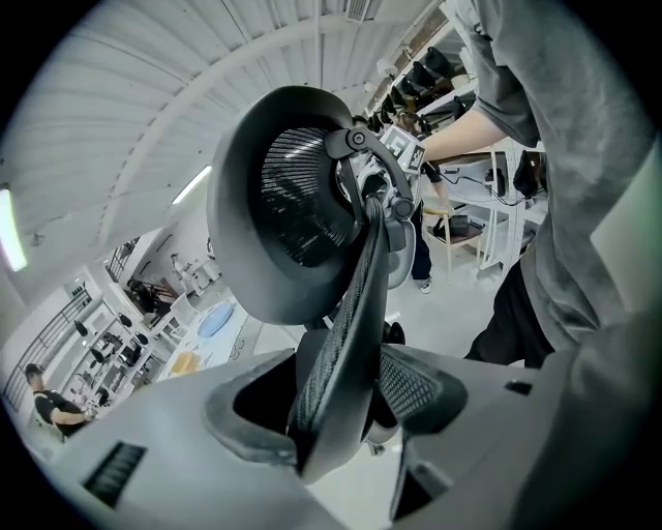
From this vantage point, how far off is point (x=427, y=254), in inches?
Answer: 46.3 in
